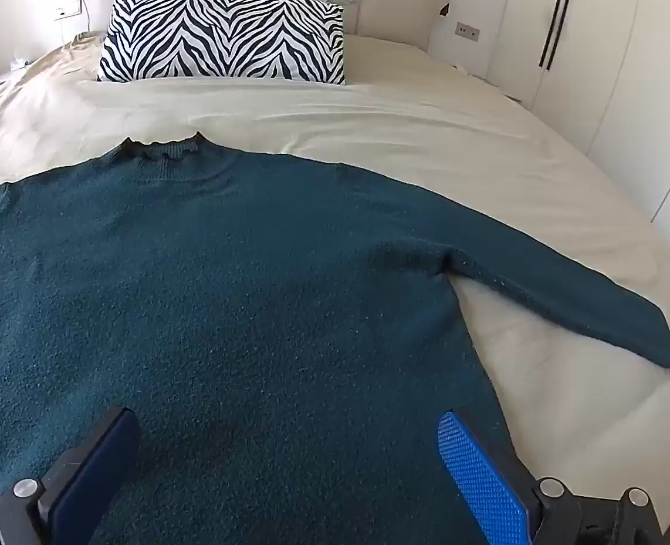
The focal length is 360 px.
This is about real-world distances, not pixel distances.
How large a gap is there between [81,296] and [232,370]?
0.334 feet

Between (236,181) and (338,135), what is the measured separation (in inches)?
8.17

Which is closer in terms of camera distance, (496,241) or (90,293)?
(90,293)

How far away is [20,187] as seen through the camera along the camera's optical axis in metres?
0.223

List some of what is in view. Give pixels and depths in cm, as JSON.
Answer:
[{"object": "bed", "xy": [446, 123], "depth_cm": 57.6}]

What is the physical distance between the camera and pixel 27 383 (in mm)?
126

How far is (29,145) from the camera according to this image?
31.7 cm

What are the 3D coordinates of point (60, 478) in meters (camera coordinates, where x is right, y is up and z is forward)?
(-0.067, -0.050, 0.060)

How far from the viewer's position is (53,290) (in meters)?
0.168

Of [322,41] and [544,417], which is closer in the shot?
[544,417]

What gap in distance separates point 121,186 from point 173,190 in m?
0.044

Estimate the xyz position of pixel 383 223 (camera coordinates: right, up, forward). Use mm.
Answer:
(40, 40, 291)

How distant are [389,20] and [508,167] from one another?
1432 mm

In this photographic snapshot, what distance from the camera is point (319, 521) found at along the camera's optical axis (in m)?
0.128

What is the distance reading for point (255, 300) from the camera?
8.03 inches

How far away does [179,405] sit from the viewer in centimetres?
14.8

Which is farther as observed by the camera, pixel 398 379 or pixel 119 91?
pixel 119 91

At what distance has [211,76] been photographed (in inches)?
21.38
